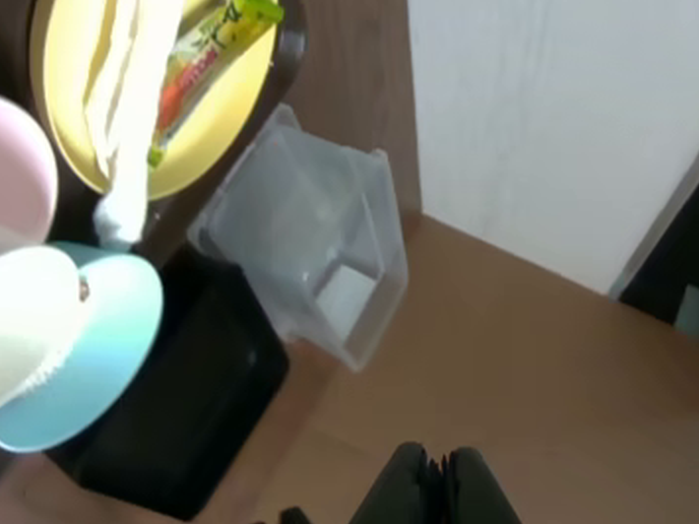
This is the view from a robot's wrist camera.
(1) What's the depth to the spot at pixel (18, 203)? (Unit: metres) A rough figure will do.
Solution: 0.31
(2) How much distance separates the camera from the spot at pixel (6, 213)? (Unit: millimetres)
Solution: 312
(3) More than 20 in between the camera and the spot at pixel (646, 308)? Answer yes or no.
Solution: yes
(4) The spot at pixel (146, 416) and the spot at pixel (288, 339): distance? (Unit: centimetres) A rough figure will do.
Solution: 24
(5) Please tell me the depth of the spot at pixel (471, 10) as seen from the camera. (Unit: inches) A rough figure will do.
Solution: 26
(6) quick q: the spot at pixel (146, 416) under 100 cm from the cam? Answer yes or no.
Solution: yes
